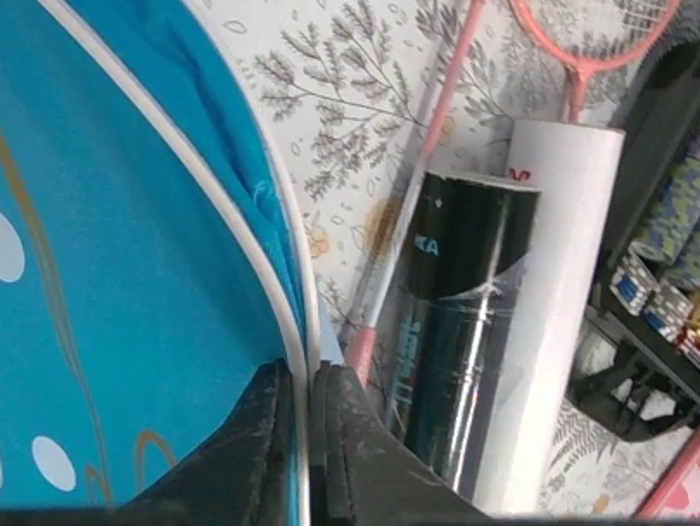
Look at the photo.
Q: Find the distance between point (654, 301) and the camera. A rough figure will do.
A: 53 centimeters.
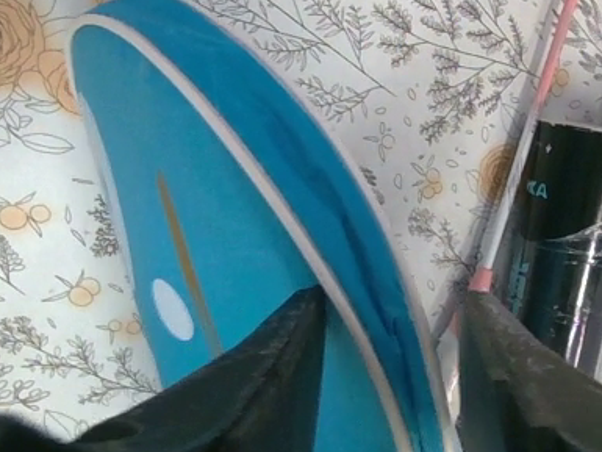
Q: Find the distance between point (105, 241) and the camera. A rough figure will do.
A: 34 centimeters.
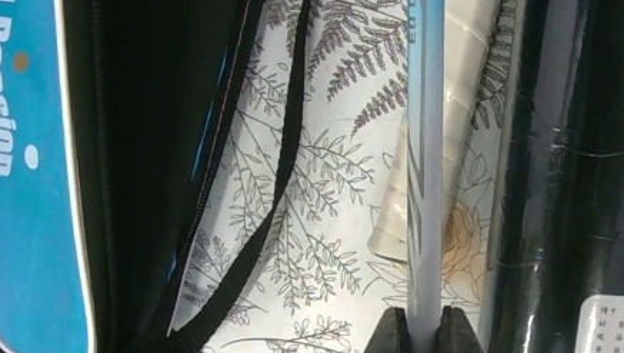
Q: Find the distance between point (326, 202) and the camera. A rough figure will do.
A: 28 centimeters.
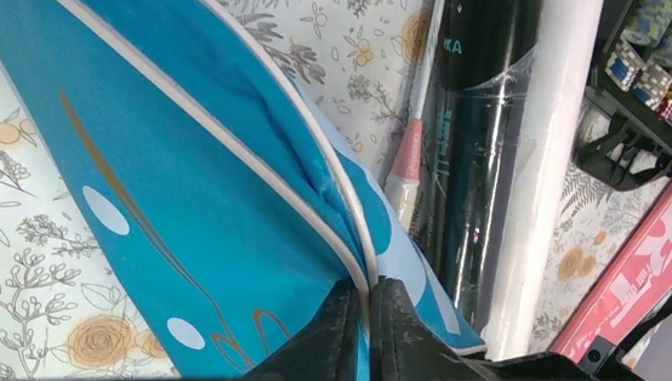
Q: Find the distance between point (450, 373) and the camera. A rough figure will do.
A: 8 centimeters.
